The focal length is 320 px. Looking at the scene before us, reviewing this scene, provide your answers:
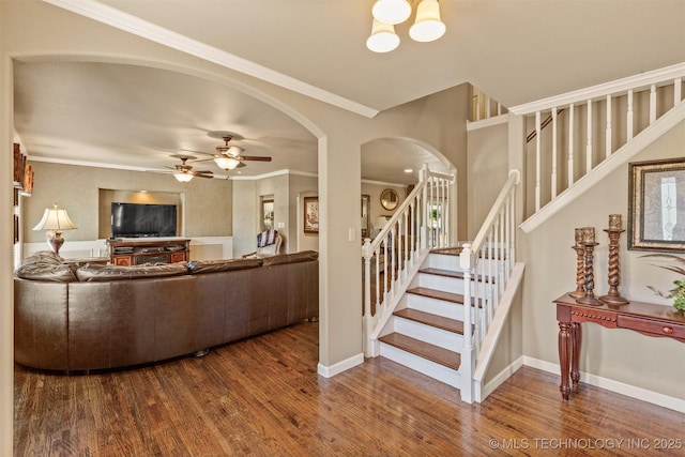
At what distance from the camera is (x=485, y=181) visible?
4.32m

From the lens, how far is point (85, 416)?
7.09ft

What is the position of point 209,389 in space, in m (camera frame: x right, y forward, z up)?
(-1.06, 2.54, -1.28)

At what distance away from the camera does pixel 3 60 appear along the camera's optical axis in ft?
4.69

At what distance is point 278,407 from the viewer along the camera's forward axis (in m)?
2.29

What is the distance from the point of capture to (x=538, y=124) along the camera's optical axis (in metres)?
2.90

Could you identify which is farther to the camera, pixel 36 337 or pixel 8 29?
pixel 36 337

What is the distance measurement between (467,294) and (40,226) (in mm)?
5658

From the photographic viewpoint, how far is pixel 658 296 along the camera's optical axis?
231cm

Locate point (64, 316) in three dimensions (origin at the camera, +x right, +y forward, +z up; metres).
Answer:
(-2.36, 2.70, -0.74)

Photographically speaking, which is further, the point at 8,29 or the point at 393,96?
the point at 393,96

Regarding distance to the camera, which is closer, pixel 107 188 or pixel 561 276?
pixel 561 276

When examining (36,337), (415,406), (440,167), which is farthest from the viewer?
(440,167)

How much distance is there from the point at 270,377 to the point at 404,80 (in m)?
2.66

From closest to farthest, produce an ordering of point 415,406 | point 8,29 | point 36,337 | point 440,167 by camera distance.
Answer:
point 8,29
point 415,406
point 36,337
point 440,167

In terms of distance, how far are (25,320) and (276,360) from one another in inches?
85.4

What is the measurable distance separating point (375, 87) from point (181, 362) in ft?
10.0

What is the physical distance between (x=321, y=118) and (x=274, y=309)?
2281mm

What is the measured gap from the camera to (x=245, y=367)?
2918 millimetres

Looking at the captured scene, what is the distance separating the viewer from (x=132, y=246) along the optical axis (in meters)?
6.47

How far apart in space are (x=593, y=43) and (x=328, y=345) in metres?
2.83

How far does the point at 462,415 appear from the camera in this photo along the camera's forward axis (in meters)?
2.18

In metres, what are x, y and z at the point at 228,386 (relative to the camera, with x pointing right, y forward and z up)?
(-0.92, 2.57, -1.28)
